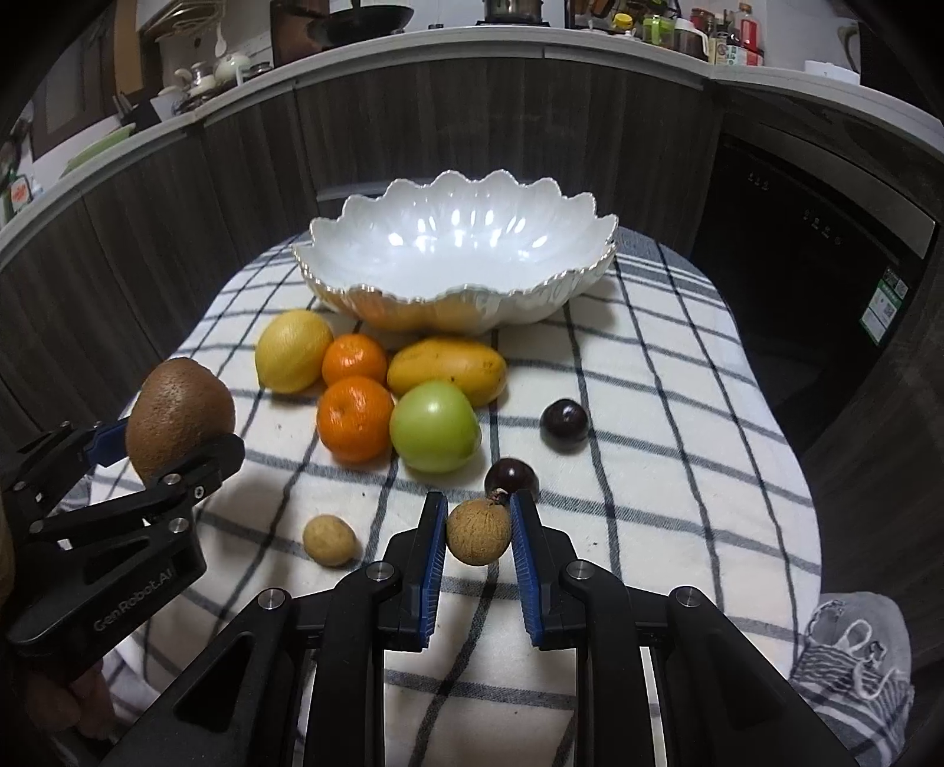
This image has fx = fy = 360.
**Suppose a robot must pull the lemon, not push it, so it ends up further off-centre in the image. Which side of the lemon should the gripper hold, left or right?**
Left.

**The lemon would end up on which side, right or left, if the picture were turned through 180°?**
Right.

